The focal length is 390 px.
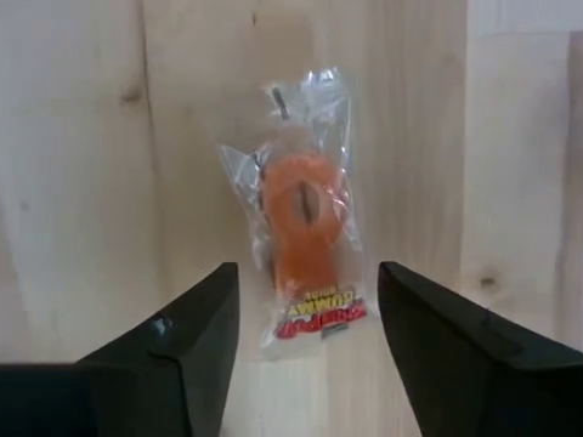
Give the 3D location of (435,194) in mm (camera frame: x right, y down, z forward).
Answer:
(43, -7, 119)

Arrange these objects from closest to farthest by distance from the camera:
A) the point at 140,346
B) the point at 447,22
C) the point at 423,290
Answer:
the point at 140,346, the point at 423,290, the point at 447,22

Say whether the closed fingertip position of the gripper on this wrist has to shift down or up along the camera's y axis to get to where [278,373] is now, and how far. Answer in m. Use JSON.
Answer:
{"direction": "down", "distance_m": 0.032}

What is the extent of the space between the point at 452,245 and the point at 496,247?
0.01 metres

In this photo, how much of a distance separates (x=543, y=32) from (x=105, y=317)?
0.15 metres

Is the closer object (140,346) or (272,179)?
(140,346)

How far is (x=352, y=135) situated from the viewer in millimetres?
113

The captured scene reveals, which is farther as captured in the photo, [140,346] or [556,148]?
[556,148]

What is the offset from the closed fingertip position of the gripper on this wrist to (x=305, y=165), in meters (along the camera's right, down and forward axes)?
(-0.004, -0.033, 0.001)

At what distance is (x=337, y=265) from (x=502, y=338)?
0.05 m

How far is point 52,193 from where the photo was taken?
4.28 inches

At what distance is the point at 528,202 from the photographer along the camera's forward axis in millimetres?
122

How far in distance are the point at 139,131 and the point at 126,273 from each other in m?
0.04

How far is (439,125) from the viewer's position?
11.4cm

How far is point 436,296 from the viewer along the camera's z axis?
85 millimetres

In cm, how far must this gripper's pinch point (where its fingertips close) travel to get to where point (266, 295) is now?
2.0

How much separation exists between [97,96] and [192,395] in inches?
3.24

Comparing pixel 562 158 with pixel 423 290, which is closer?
pixel 423 290

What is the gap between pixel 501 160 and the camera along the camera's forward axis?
118 millimetres

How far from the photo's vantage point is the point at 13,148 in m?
0.10

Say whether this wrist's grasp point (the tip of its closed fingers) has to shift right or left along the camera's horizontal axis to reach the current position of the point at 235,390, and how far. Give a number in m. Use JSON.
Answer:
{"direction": "left", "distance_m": 0.026}

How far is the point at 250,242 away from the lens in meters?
0.12

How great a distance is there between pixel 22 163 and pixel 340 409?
0.12 metres

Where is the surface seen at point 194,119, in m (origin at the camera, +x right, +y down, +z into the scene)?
(-0.027, -0.027, 0.108)

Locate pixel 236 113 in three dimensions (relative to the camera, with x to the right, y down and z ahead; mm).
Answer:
(-15, -29, 109)

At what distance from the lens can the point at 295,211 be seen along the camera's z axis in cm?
11.0

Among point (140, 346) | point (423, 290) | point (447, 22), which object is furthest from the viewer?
point (447, 22)
